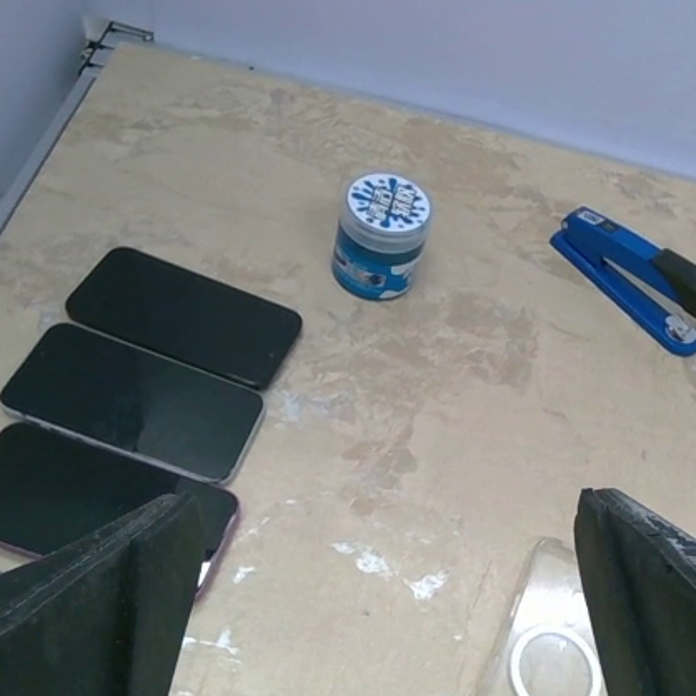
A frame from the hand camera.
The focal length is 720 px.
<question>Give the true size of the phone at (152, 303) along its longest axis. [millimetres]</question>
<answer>Roughly 145 mm.</answer>
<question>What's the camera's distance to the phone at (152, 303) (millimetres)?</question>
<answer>Roughly 481 mm.</answer>
